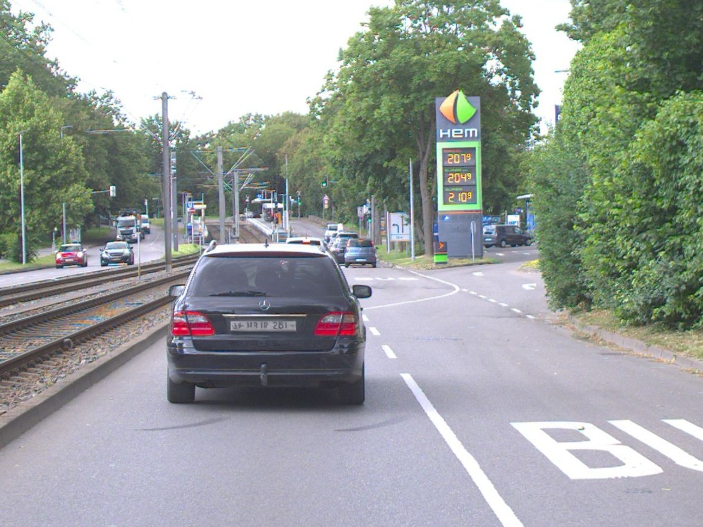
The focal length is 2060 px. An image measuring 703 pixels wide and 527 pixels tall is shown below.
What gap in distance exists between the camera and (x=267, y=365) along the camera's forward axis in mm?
17151

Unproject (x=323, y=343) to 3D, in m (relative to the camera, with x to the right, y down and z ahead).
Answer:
(-0.24, 0.67, 17.23)

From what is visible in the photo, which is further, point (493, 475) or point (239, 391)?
point (239, 391)

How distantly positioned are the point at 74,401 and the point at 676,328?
1263 cm

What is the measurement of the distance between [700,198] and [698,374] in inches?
172

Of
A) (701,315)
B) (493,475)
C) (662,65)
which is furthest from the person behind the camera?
(662,65)

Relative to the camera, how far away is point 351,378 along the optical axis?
17.2 m

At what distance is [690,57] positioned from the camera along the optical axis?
27900mm

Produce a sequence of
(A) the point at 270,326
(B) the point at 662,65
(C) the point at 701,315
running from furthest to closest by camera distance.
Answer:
(B) the point at 662,65 > (C) the point at 701,315 > (A) the point at 270,326

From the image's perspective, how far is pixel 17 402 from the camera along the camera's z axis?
17.8m

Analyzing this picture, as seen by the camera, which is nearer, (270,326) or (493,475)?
(493,475)

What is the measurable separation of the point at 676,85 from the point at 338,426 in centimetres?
1304

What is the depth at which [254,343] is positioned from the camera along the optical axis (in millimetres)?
17104

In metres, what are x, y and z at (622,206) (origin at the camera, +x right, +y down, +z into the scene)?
(3.89, -0.81, 29.63)

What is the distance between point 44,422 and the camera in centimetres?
1602

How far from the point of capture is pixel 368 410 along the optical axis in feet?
59.6

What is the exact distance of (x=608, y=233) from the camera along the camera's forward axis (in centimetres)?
3062

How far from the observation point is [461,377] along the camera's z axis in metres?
22.6

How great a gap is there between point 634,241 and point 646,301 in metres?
0.87

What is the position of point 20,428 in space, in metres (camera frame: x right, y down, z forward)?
(-2.43, 1.20, 15.05)

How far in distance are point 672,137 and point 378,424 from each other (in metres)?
10.5

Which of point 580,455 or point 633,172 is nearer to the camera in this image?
point 580,455

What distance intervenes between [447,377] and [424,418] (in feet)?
16.0
